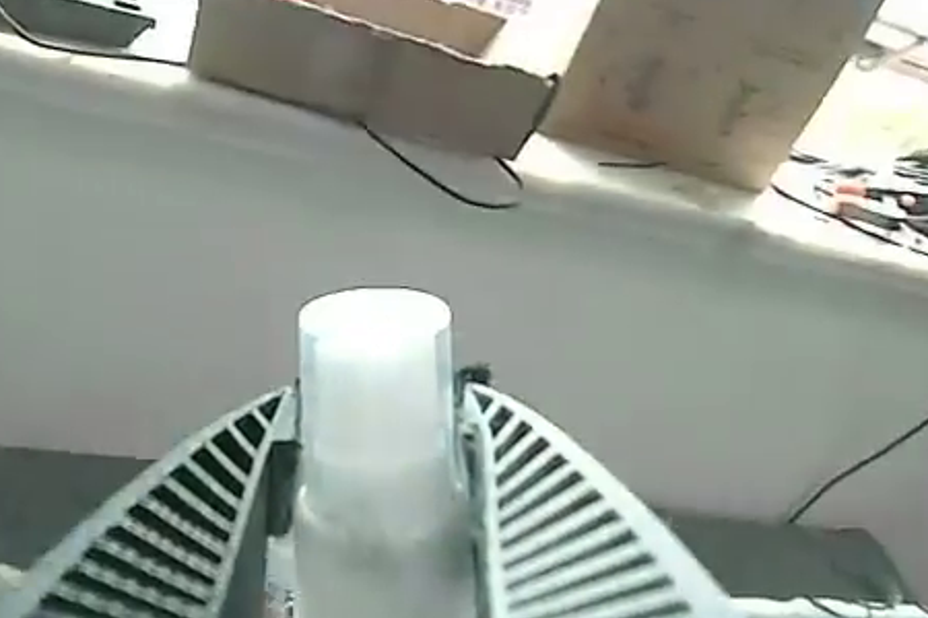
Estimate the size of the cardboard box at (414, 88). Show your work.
Physical span ≈ 17.9 cm
Edges: (199, 23), (537, 125)
Span in the image = √((537 - 199)² + (125 - 23)²) = 353 px
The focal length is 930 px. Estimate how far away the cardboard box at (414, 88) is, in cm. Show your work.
Depth = focal length · physical span / span in the image = 930 · 17.9 / 353 = 47.2 cm
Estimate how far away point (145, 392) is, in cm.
59.4
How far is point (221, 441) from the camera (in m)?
0.12
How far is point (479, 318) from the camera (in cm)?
61.1
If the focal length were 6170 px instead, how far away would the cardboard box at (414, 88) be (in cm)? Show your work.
Depth = focal length · physical span / span in the image = 6170 · 17.9 / 353 = 312.9 cm
